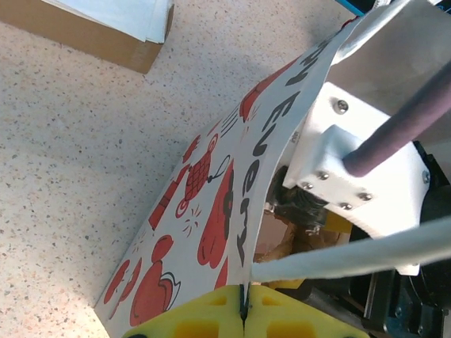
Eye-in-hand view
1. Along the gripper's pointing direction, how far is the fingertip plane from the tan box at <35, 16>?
around 9.9in
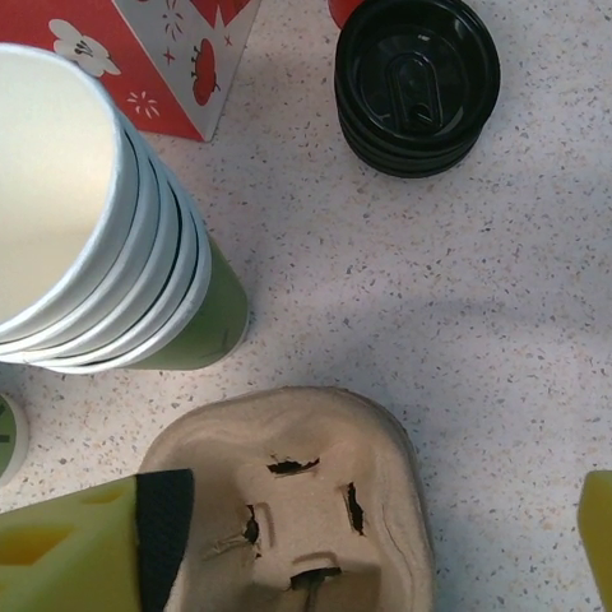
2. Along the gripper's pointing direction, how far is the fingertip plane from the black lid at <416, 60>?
around 9.3in
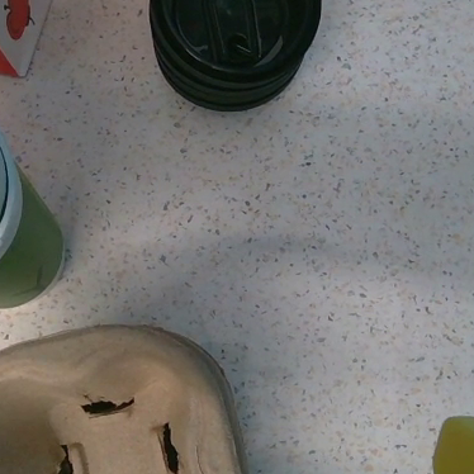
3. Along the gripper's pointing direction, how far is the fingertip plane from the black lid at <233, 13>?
around 8.8in
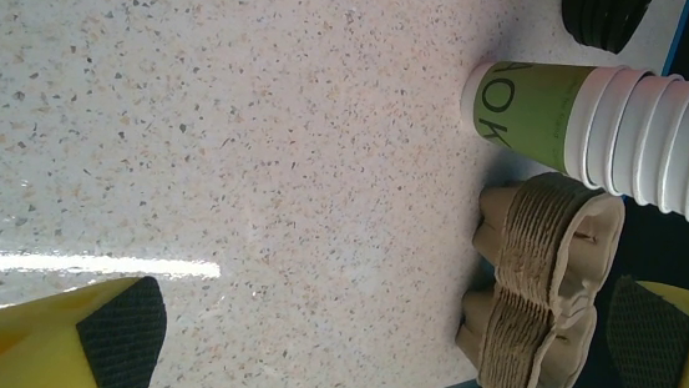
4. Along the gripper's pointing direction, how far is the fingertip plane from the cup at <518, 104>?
around 10.0in
